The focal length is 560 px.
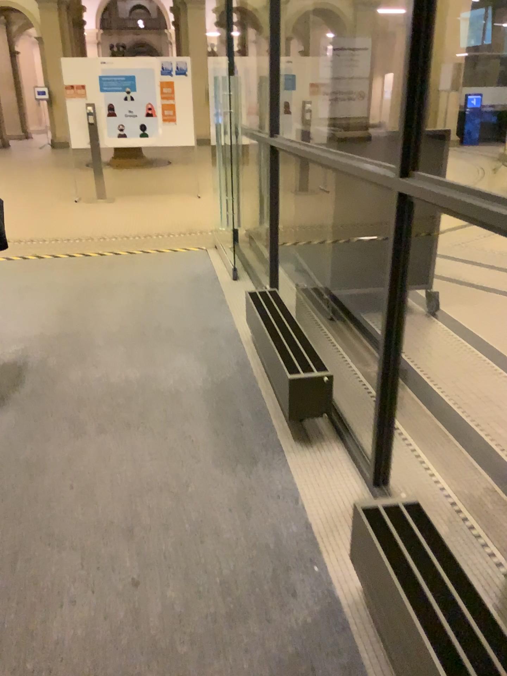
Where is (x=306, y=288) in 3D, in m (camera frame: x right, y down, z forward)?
(0.35, -0.28, 3.68)

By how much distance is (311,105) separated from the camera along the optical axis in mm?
4719

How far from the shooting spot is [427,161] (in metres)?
3.68

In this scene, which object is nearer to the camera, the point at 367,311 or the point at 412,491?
the point at 412,491

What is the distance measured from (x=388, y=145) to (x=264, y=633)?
355 cm

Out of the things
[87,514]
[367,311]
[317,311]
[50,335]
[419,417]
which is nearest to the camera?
[87,514]

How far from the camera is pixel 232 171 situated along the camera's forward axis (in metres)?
4.46

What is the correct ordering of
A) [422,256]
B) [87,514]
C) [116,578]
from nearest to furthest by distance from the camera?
[422,256]
[116,578]
[87,514]

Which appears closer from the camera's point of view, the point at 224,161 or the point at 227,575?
the point at 227,575

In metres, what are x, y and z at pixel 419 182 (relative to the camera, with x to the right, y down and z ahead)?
(0.47, -0.41, 1.55)

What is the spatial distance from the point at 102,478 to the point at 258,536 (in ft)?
2.27

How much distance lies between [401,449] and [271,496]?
2.21 feet

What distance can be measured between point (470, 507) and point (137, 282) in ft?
10.7

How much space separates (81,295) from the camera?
428cm

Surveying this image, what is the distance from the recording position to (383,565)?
1.40 m

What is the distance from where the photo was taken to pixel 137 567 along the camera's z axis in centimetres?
177

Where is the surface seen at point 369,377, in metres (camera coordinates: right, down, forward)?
(0.52, 0.21, 2.50)

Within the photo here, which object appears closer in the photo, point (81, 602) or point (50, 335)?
point (81, 602)

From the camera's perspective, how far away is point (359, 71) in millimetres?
4527

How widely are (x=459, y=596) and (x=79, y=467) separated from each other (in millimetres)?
1537

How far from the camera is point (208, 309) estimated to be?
3951 mm

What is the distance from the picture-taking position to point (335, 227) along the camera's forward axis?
370cm

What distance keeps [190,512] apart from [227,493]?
0.16 metres
